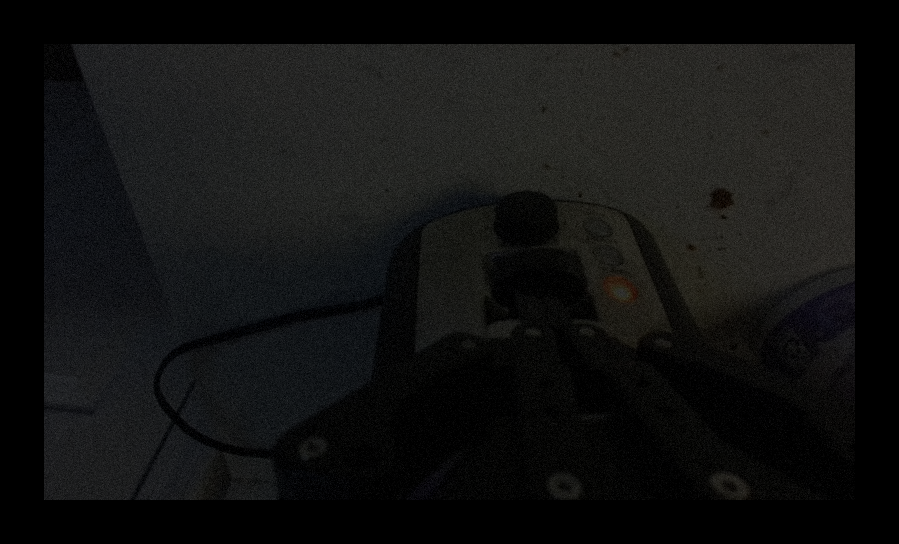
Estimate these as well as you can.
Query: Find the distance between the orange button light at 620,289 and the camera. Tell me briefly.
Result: About 7.0 inches from the camera.
